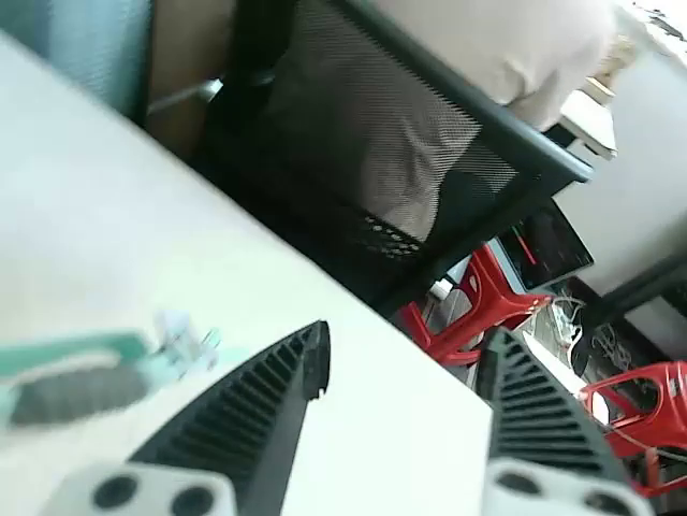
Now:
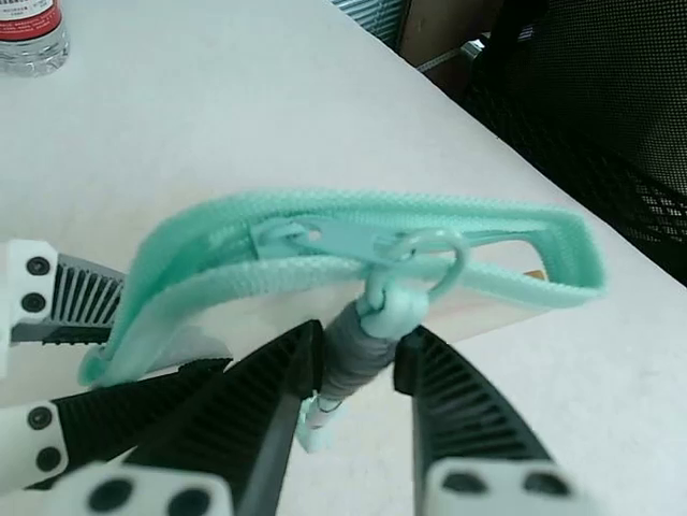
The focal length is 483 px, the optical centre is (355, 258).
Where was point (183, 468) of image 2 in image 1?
on the gripper
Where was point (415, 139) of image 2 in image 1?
[126, 167]
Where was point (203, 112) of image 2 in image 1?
out of view
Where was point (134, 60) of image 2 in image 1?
out of view
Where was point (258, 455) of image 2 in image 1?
on the gripper
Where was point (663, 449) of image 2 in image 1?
[342, 439]
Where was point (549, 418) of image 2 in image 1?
hidden
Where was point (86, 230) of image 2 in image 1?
out of view
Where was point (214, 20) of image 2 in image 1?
out of view
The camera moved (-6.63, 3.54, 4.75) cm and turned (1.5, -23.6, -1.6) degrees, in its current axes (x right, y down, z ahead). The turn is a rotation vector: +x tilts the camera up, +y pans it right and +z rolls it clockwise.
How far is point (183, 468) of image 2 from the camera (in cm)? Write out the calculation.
In image 1: it moves with the camera, so can't triangulate
Estimated depth ≈ 8.0 cm
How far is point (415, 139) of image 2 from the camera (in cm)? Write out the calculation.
In image 1: (126, 167)
Lens distortion: small
Without the rotation = (126, 167) rotated by (-1.5, 23.6, 1.6) degrees = (343, 185)
Disparity in x = 343 − 415 = -72 px
Pixels from centre = 343 − 355 = -12 px
Depth = (focal length × move right − pixels from centre × move ahead) ÷ disparity = (483 × (-6.63) − (-12) × 4.75) ÷ (-72) = (-3202.29 − (-57)) ÷ (-72) = -3145.29 ÷ (-72) = 43.7 cm
